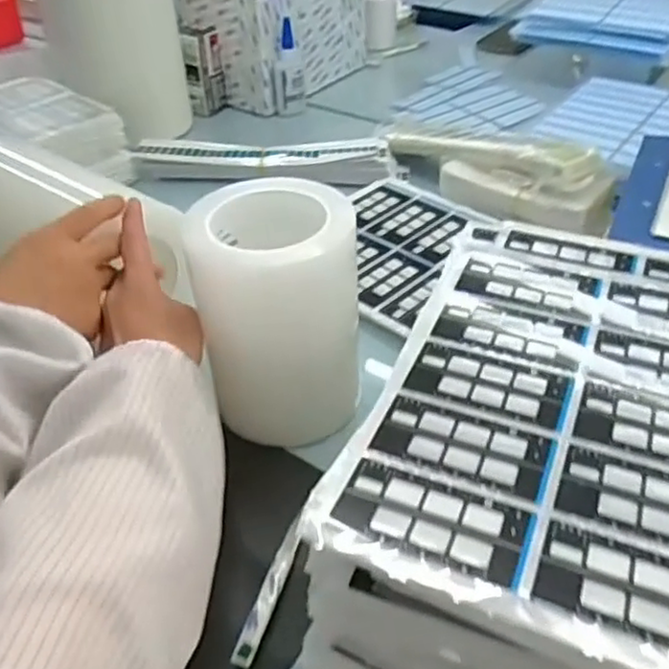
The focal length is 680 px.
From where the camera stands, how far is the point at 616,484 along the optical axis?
333 mm

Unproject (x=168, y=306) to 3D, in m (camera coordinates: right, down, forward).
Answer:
(-0.114, -0.019, 0.470)

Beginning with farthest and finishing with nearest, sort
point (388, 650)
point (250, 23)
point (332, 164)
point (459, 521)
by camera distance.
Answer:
point (250, 23) → point (332, 164) → point (388, 650) → point (459, 521)

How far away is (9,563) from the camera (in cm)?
29.8

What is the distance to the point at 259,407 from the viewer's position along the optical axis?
1.638 ft

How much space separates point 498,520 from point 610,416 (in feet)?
0.321

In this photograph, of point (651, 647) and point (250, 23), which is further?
point (250, 23)

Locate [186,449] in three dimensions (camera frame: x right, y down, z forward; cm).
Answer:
(-8.4, 6.5, 38.8)

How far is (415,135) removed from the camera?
82.2cm

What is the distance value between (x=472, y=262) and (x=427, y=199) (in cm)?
29.5

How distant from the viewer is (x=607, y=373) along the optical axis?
39.4 centimetres

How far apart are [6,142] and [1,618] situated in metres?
0.528

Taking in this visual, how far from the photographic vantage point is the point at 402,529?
0.316 metres

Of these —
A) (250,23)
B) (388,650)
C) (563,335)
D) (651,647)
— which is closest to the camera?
(651,647)

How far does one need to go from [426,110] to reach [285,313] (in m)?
0.609

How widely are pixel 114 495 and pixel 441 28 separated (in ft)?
3.812

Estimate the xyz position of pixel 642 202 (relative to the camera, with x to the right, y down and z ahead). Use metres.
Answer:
(0.265, -0.113, 0.589)

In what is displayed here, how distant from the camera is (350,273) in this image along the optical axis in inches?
18.91

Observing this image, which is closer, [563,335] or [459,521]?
[459,521]

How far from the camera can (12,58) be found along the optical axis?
41.09 inches

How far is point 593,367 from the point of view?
1.305 feet

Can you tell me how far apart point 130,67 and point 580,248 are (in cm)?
59.5

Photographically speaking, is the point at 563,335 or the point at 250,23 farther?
the point at 250,23
